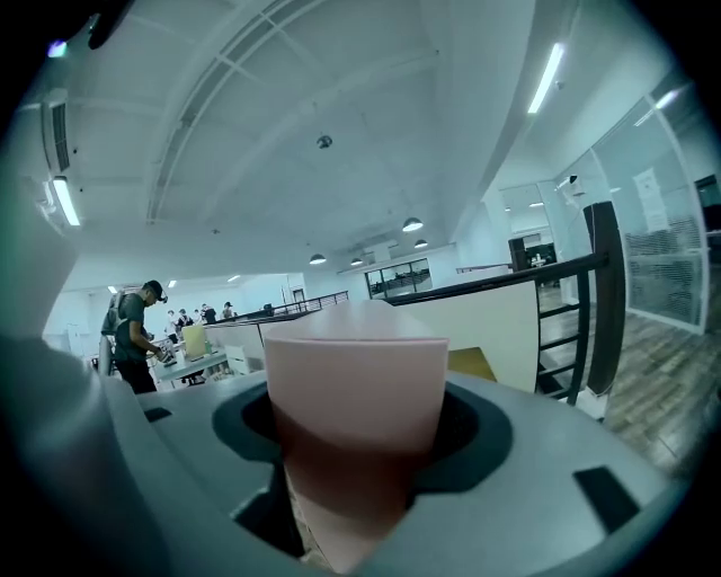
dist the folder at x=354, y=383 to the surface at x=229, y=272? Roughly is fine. 5.6 metres
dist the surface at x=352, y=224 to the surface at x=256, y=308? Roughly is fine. 5.0 metres
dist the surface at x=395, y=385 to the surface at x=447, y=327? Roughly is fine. 0.8 metres
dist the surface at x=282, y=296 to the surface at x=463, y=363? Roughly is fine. 6.6 metres
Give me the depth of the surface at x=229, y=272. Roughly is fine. 4.2 metres
